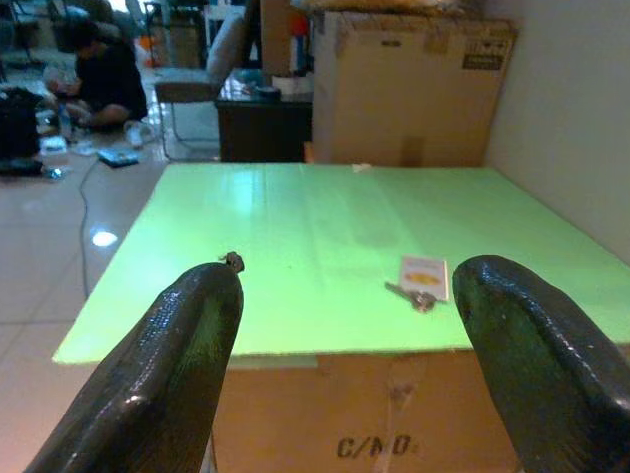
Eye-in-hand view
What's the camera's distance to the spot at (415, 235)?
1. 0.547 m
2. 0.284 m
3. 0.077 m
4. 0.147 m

1

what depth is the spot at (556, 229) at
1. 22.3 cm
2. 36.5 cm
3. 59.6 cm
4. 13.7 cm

3

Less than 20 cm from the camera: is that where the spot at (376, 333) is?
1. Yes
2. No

2

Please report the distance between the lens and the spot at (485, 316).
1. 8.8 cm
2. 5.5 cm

1

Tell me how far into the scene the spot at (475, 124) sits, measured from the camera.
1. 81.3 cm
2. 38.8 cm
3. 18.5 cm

1

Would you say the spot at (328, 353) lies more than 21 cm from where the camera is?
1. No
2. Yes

2

